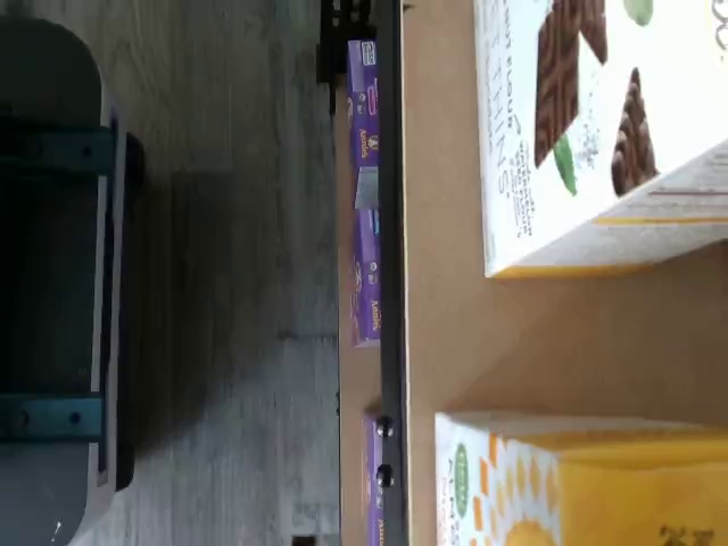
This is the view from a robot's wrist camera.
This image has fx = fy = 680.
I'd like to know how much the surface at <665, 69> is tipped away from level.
88 degrees
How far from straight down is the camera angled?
9 degrees
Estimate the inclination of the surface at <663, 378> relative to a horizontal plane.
0 degrees
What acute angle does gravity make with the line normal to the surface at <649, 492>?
1 degree
